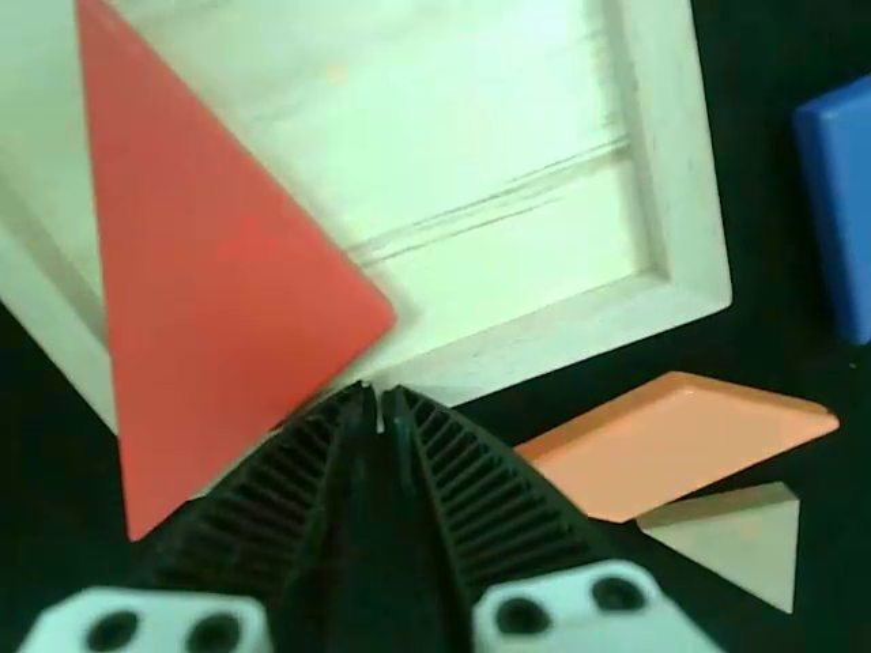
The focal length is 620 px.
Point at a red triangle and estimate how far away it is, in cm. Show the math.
Position in the image: (204, 285)
Edge pixels: (102, 269), (332, 244)
Size in the image = sqrt((332 - 102)^2 + (269 - 244)^2) = 231 px
Physical size: about 4.1 cm
Distance = focal length * physical size / size in the image = 620 * 4.1 / 231 = 11.0 cm
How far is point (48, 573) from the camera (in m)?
0.141
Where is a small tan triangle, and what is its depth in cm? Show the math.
Position in the image: (734, 538)
Edge pixels: (712, 570), (760, 485)
Size in the image = sqrt((760 - 712)^2 + (570 - 485)^2) = 98 px
Physical size: about 2.4 cm
Distance = focal length * physical size / size in the image = 620 * 2.4 / 98 = 15.2 cm
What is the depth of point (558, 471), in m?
0.129
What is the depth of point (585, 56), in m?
0.102
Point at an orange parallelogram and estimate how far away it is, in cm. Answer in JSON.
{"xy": [668, 433], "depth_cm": 12.6}
